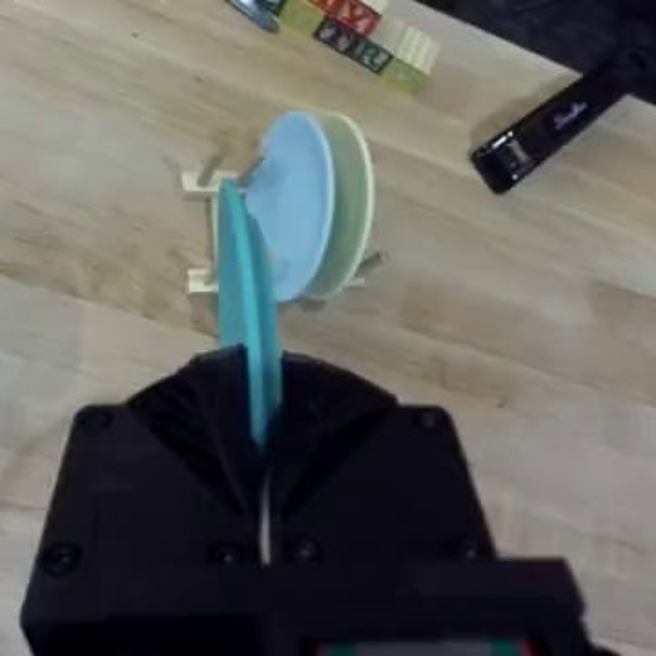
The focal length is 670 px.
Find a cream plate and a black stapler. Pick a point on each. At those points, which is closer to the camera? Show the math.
Cream plate: pixel (352, 192), depth ≈ 38.1 cm
Black stapler: pixel (554, 126), depth ≈ 48.1 cm
Comparison: 38.1 < 48.1
Closer to the camera: cream plate
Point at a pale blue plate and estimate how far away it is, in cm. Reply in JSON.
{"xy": [292, 197], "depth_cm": 39.9}
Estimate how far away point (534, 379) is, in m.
0.513
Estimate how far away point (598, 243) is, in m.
0.552
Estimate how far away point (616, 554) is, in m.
0.506
